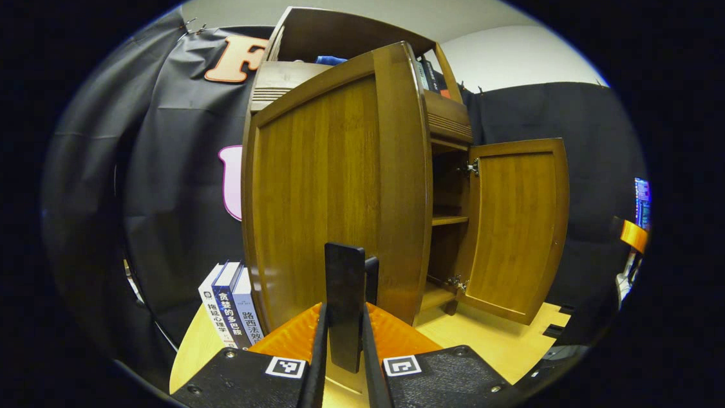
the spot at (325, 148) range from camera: 17.2 centimeters
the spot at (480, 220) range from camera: 47.1 centimeters
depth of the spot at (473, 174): 48.2 centimeters
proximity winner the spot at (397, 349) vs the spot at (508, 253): the spot at (397, 349)
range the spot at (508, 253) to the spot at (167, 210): 89.5 centimeters
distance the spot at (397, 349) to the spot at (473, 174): 52.2 centimeters
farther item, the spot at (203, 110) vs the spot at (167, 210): the spot at (203, 110)
